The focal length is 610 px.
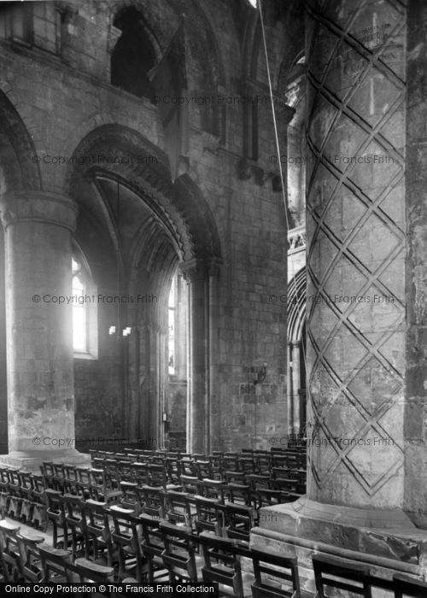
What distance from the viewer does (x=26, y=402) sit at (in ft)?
39.9

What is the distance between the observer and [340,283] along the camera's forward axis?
4.90 meters

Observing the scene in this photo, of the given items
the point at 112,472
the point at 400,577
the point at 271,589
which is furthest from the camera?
the point at 112,472

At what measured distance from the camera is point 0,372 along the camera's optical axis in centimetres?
1939

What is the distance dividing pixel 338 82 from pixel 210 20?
42.9ft

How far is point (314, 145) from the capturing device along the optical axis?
5195mm

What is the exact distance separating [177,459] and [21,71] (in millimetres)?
8391

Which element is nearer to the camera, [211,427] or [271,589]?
[271,589]

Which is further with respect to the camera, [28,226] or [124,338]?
[124,338]

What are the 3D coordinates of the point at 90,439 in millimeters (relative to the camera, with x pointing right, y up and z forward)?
(-4374, -5014, 21906)

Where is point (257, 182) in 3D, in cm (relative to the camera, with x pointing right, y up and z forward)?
(130, 343, 1808)

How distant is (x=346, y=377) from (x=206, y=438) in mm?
11941

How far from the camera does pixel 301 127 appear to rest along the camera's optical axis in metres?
27.4

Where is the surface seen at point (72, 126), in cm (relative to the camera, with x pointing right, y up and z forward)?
(-312, 380, 1357)

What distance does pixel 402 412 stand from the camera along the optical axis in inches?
182

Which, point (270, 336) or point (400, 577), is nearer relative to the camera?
point (400, 577)

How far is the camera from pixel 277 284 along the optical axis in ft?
59.9

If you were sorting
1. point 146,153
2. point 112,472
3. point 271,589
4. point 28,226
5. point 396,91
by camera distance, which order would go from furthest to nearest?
1. point 146,153
2. point 28,226
3. point 112,472
4. point 396,91
5. point 271,589

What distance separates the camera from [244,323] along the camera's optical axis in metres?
17.3

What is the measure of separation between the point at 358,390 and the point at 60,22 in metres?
12.0

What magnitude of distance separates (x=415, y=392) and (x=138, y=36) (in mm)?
14250

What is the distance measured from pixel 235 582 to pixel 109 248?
67.3 ft

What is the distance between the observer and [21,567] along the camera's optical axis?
4316 mm
